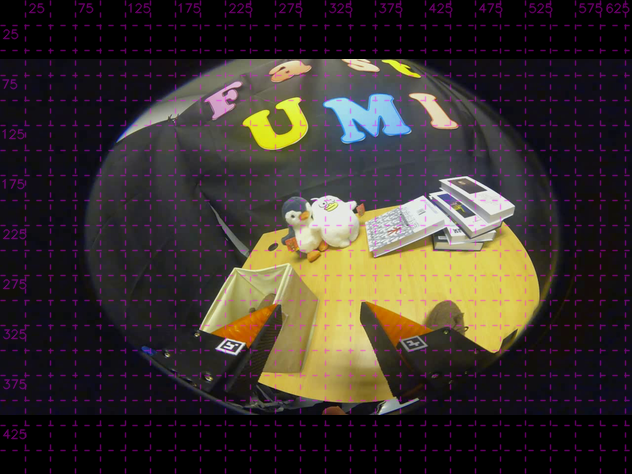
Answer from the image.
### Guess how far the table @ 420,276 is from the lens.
about 0.35 m

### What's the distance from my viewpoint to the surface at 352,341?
about 0.29 m

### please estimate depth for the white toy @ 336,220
about 0.50 m

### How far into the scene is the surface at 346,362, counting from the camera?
about 0.25 m

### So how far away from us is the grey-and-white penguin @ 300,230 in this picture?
about 0.52 m

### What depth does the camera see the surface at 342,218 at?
about 0.51 m

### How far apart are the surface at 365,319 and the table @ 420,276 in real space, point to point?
about 0.31 m

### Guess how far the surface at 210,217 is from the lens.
about 0.84 m

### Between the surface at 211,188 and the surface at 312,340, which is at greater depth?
the surface at 211,188

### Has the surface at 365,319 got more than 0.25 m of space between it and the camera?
no

